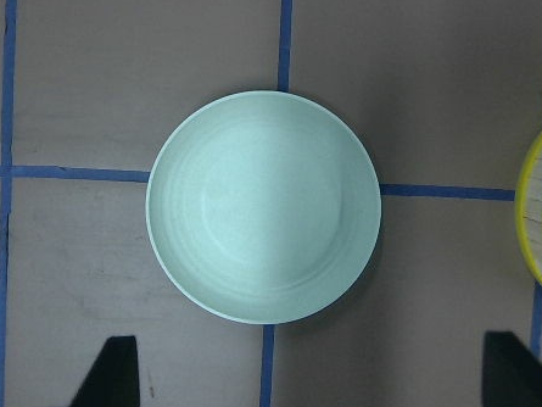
Does the pale green plate at (x=263, y=200) measure less than 25 cm from side to side?
[1] No [2] Yes

2

